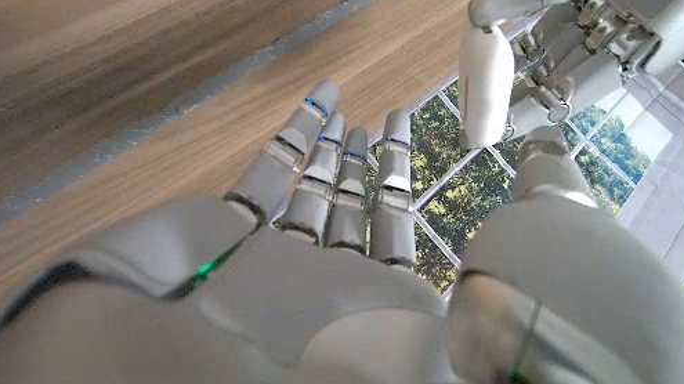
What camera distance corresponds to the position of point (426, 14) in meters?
0.40

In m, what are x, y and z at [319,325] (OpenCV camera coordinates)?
(-0.004, 0.024, 0.062)

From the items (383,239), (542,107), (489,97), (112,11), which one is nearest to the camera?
(383,239)

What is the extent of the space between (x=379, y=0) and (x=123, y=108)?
256 millimetres

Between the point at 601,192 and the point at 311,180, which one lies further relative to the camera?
the point at 601,192

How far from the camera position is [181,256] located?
6.8 centimetres

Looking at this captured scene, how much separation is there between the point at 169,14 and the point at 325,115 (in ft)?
0.49

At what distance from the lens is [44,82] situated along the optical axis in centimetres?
20.3

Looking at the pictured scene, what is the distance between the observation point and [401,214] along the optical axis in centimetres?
12.5

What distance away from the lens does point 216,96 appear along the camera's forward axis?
286 millimetres

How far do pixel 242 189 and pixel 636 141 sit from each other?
823mm

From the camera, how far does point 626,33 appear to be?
0.15 meters

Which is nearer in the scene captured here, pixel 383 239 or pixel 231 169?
pixel 383 239

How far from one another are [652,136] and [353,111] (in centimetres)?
67.4

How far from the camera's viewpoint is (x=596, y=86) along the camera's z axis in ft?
0.52

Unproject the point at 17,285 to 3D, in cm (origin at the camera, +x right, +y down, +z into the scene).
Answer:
(-27.4, 7.3, 29.9)

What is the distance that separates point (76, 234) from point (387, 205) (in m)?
0.30

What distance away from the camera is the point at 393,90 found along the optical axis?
492 millimetres

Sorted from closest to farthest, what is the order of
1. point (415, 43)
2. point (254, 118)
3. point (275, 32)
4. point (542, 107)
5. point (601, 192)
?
point (542, 107), point (275, 32), point (254, 118), point (415, 43), point (601, 192)

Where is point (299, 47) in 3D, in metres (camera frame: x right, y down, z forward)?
(-0.040, -0.132, 0.304)

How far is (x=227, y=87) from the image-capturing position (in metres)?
0.29

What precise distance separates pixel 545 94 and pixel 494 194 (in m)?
0.39

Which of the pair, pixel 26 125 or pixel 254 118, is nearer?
pixel 26 125
